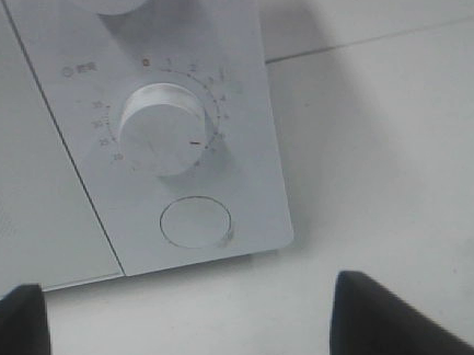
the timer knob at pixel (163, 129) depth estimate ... 22.3 centimeters
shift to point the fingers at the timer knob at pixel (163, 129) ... 0.4 centimeters to the left, 1.0 centimeters up
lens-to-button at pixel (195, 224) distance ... 27.4 centimeters
